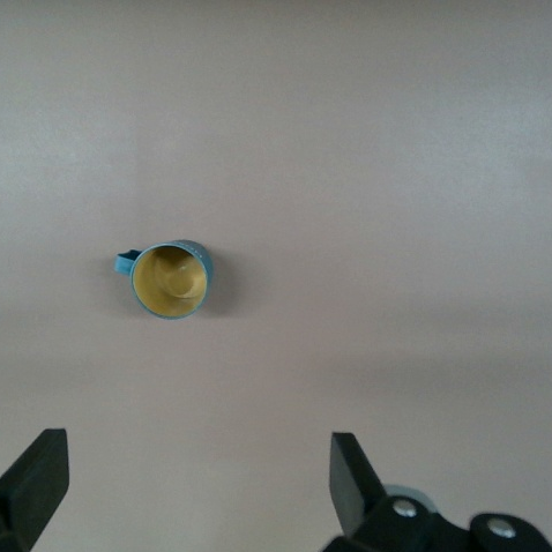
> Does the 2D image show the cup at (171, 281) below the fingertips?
nope
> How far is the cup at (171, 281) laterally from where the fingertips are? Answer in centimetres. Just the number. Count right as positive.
-6.2
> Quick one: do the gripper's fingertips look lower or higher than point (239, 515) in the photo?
higher
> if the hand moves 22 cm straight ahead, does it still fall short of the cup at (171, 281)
yep
